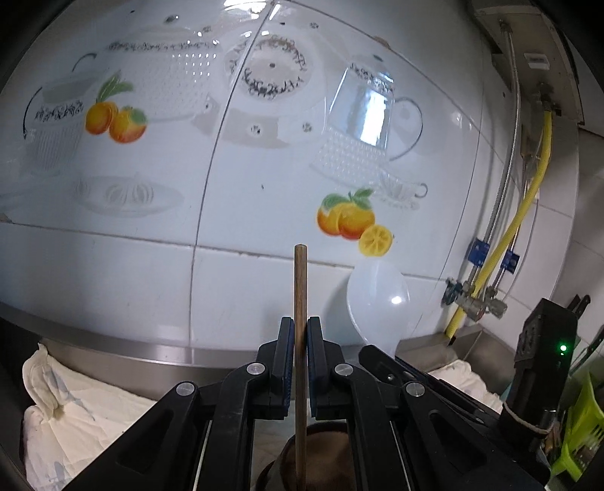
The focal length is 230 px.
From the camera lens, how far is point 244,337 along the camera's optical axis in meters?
0.230

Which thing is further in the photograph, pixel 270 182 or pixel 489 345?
pixel 489 345

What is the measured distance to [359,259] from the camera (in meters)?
0.242

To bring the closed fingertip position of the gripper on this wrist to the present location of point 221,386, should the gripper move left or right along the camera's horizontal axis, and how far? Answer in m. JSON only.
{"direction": "left", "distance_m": 0.029}

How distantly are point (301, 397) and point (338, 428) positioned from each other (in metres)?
0.100

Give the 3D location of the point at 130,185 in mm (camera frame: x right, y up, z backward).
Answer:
(-134, 60, -138)

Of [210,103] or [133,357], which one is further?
[133,357]

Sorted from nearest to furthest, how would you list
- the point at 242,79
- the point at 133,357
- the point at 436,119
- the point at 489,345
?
the point at 242,79
the point at 133,357
the point at 436,119
the point at 489,345

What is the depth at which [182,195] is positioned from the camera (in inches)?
6.24

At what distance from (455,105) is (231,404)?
0.372 metres

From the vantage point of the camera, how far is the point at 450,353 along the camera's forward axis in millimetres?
404

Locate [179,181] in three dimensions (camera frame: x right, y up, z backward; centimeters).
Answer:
(-9.4, 6.2, -15.3)

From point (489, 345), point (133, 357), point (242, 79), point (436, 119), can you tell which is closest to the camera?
point (242, 79)

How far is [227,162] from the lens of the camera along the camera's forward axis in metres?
0.161

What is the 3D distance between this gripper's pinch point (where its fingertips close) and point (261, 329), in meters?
0.116

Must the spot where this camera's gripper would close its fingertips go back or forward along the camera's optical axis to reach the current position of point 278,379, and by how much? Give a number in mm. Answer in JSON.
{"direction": "back", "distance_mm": 55}

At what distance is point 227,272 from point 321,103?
0.169 metres

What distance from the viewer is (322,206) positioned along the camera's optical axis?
20.4 cm

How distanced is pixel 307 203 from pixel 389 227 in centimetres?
10.1

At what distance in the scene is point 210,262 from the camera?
0.617ft

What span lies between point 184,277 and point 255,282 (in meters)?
0.066

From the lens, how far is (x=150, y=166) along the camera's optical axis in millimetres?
139

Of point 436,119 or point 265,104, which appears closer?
point 265,104

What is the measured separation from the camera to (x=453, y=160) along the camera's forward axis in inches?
9.44

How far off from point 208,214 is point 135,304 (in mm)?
113

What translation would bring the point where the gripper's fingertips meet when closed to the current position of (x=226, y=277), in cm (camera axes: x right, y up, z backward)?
(-6.7, 2.1, -6.8)

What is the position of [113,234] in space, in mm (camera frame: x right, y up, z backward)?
(-158, 23, -145)
